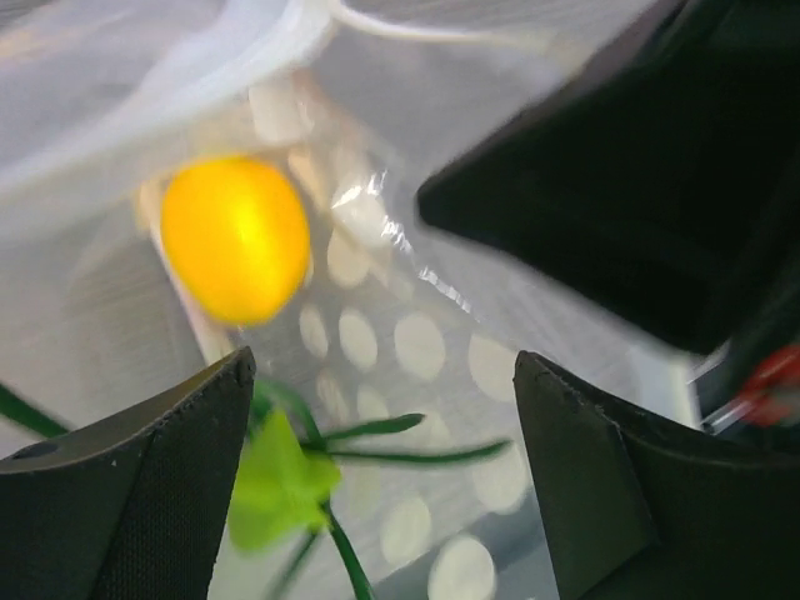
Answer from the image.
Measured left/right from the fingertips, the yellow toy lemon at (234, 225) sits 7.5 cm to the left.
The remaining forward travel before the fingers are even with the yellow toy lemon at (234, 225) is 9.6 cm.
